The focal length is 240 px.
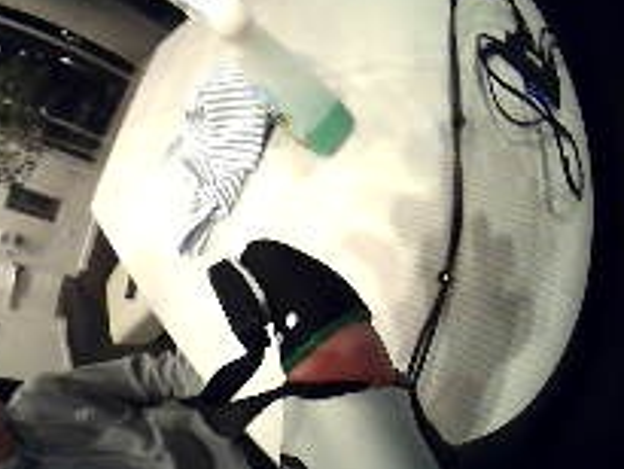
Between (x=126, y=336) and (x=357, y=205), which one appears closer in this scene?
(x=357, y=205)

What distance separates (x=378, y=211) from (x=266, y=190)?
0.131 m

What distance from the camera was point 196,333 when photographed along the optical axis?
27.9 cm

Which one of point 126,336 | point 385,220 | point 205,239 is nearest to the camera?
point 385,220

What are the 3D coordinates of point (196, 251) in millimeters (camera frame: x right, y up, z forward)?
(-156, -26, 304)

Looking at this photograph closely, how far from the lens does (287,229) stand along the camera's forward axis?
258 millimetres

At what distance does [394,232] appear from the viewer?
0.214m

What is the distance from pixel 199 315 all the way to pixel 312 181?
220 millimetres

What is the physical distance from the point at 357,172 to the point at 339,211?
0.042 m

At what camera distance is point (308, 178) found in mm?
261

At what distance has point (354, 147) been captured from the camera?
0.809 feet

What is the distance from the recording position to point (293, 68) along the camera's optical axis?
0.546 ft

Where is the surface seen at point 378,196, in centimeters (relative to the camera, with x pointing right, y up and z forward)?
(6.2, 3.3, 22.7)

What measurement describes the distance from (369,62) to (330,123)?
12.2 centimetres

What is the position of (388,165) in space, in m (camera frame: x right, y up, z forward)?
(0.074, 0.060, 0.228)

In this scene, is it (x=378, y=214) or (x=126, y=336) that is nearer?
(x=378, y=214)

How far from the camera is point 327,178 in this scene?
25.2 centimetres

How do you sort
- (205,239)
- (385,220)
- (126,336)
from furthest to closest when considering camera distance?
(126,336), (205,239), (385,220)

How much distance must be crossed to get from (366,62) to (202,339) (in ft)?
1.318

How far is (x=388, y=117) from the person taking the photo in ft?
0.778

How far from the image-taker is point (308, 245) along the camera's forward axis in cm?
24.4

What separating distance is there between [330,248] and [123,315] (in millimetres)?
1215
